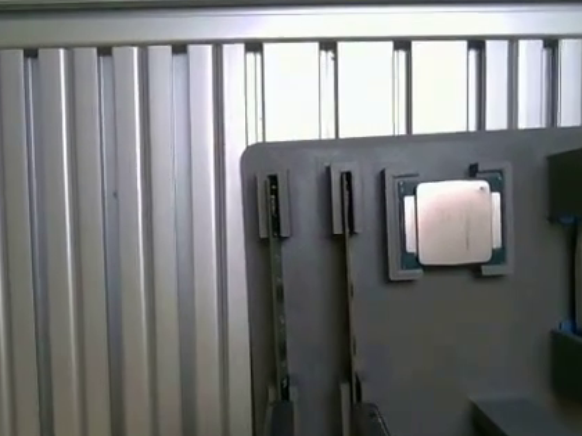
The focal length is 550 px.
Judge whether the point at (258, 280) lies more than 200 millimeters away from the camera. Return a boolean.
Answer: True
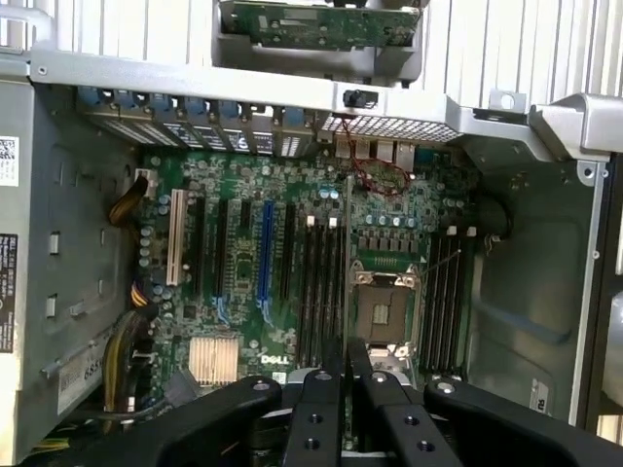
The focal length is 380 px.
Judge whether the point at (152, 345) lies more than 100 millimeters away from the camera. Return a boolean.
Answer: True
